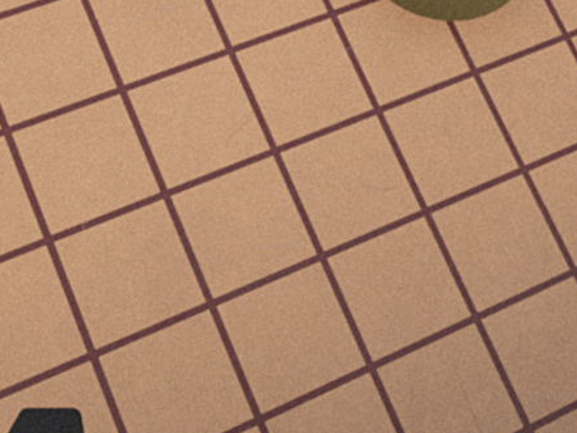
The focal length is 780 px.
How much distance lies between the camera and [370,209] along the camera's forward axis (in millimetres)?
343

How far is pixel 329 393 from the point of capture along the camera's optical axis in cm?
32.6

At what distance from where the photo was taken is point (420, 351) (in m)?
0.33

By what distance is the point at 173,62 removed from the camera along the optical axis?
0.35 meters

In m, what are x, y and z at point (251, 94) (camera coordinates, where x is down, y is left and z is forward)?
(-0.054, 0.016, 0.350)

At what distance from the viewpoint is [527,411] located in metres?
0.33

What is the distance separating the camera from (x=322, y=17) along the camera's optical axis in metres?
0.36

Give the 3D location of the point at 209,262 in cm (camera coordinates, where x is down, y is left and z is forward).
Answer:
(1.9, 3.3, 33.3)

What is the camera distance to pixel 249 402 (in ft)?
1.06

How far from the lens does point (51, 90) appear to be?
0.34 m

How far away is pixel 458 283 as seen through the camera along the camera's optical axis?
34.0 cm
